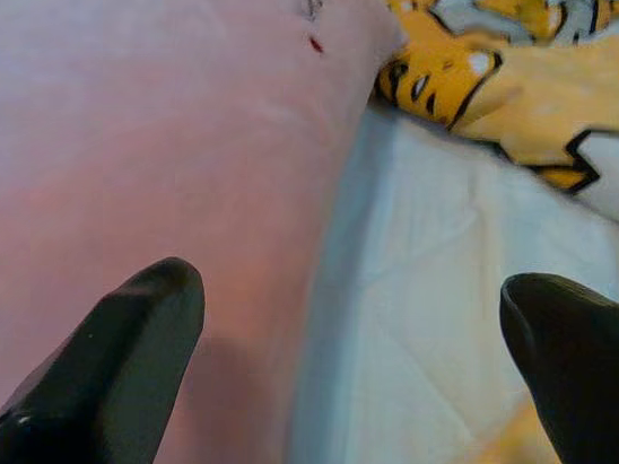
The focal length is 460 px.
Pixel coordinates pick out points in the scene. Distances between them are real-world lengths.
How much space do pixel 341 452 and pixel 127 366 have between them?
0.155 m

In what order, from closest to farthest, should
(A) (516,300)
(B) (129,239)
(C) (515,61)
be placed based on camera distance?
(A) (516,300), (B) (129,239), (C) (515,61)

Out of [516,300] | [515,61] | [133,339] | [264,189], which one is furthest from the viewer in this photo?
[515,61]

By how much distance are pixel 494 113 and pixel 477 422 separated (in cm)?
21.3

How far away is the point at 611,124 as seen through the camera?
27.6 centimetres

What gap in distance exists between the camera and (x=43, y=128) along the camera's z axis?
0.511 feet

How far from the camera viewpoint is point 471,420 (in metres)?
0.194

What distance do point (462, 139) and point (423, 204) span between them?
3.21 inches

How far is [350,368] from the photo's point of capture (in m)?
0.219

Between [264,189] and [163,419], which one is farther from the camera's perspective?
[264,189]

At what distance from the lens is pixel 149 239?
0.140m

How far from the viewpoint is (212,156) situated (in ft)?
0.555

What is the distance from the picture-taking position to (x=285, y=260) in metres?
0.167

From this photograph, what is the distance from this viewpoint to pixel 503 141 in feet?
1.015

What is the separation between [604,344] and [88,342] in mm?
77

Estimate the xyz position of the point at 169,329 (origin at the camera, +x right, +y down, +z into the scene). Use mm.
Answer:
(-25, 18, 83)

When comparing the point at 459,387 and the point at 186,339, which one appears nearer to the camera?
the point at 186,339

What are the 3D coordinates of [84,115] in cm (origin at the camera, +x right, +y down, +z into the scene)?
(-7.9, -4.0, 16.3)

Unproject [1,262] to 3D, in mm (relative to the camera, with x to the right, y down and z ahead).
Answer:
(-81, 8, 123)

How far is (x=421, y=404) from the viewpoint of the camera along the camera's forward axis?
202 mm

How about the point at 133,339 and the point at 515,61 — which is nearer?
the point at 133,339

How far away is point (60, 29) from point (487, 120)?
0.850 ft

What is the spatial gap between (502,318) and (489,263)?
0.516 feet
